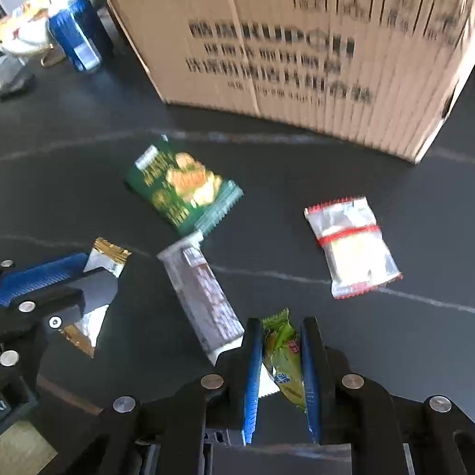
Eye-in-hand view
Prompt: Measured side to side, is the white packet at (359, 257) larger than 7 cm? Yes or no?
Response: No

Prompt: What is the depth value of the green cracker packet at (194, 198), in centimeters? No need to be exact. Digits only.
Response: 19

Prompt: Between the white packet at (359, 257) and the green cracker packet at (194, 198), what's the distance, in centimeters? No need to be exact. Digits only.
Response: 12

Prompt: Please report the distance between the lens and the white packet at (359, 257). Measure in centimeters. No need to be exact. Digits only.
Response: 17

